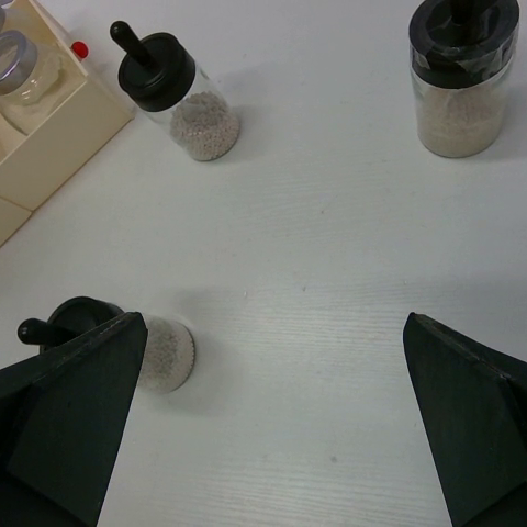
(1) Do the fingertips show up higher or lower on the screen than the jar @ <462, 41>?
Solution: lower
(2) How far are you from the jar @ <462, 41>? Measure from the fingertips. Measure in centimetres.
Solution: roughly 21.1 cm
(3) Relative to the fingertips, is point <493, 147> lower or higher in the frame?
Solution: higher
